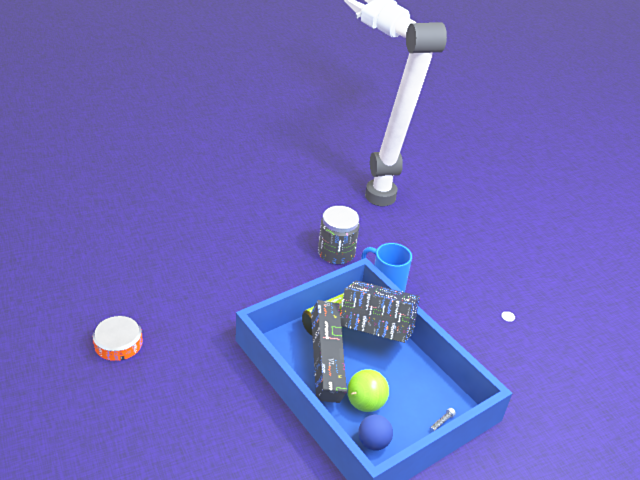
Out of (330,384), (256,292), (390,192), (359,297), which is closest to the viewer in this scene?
(330,384)

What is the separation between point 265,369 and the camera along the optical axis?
4.278 ft

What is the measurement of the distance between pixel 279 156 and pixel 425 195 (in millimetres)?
382

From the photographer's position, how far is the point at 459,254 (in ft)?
5.347

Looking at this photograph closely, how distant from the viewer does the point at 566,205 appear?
181.0 centimetres

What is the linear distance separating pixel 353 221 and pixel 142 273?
1.453 feet

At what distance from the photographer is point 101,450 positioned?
1176 millimetres

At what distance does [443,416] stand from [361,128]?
969 millimetres

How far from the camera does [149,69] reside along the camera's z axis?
7.146 ft

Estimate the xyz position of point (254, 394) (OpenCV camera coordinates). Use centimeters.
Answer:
(-11.4, 26.9, 128.7)

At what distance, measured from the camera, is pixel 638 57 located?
2.533m

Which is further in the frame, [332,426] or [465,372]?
[465,372]

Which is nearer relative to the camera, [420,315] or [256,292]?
[420,315]

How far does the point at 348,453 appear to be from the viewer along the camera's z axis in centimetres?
113.5

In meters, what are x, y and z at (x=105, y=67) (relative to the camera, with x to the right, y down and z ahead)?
(-0.629, -0.506, 2.166)

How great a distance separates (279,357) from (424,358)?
292 millimetres

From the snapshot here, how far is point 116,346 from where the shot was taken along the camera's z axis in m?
1.300
